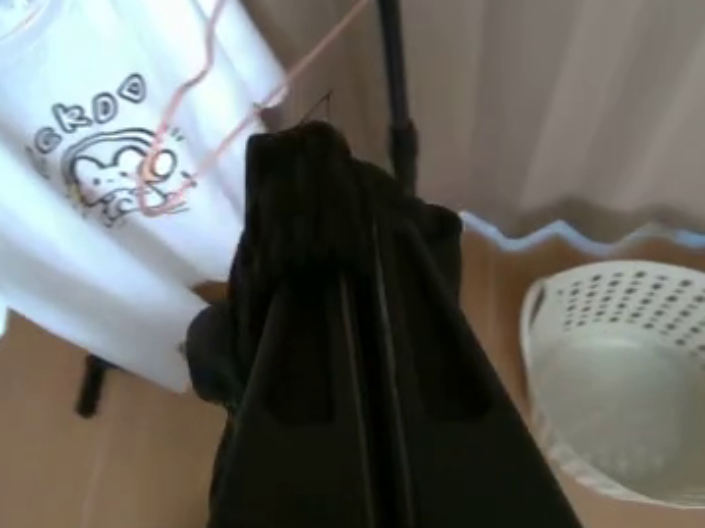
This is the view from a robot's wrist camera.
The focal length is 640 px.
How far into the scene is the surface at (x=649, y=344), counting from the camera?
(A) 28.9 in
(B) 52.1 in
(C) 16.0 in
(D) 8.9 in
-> B
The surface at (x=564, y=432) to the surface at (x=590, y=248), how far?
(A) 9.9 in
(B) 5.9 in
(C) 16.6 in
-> C
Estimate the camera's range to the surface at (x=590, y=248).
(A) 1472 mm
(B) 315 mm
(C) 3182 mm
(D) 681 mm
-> A
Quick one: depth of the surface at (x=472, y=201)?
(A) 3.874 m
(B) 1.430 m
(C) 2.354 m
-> B
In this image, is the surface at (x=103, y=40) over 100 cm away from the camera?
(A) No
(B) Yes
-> A
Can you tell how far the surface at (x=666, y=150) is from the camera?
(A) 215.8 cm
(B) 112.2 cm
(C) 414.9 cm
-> B
